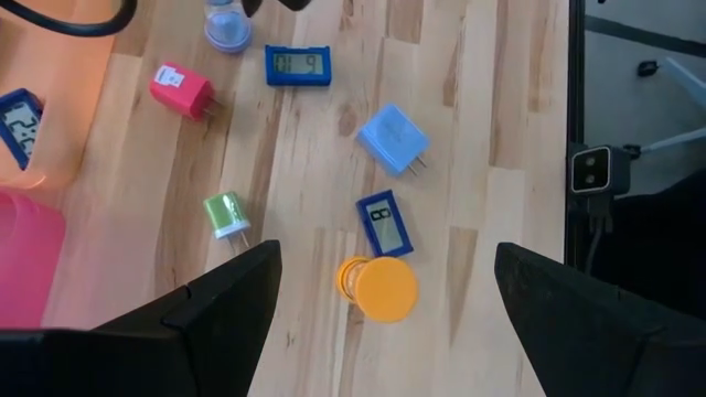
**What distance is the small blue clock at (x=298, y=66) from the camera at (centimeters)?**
Around 34.3 centimeters.

